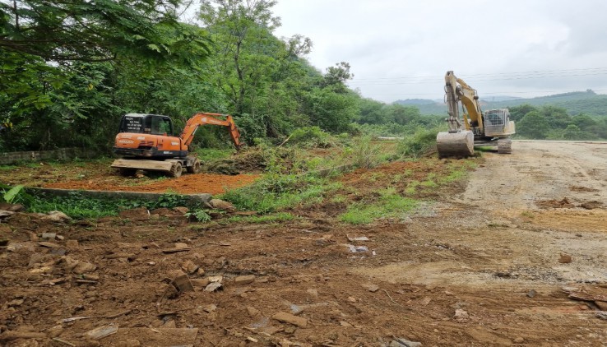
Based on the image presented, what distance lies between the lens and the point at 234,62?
21.9m

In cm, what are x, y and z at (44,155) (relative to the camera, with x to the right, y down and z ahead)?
(-1006, -69, 1478)

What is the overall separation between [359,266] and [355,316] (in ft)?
4.65

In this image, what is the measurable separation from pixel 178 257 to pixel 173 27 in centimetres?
323

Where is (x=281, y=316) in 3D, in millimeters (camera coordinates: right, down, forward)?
(-198, 1301, 3445)

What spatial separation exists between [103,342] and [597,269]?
5395mm

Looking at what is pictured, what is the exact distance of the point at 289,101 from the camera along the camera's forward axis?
2592cm

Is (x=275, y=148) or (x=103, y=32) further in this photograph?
(x=275, y=148)

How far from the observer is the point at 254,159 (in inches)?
588

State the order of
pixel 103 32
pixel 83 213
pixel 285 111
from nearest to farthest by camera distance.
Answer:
1. pixel 103 32
2. pixel 83 213
3. pixel 285 111

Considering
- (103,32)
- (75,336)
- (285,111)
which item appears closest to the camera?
(75,336)

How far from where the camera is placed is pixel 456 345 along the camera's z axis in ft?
10.0

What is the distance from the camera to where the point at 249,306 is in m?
3.68

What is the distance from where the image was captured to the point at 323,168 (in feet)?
41.7

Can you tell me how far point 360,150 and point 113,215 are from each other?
9.02 meters

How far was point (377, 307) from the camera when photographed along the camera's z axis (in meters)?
3.72

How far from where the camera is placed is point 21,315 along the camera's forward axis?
132 inches

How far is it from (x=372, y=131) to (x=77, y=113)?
25178 mm

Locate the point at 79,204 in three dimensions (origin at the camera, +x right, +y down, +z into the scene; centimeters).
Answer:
(-448, 62, 760)

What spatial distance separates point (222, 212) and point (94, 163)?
409 inches

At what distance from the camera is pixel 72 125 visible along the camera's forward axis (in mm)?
15938

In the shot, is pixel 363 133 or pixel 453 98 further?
pixel 363 133

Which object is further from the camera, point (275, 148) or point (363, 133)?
point (363, 133)
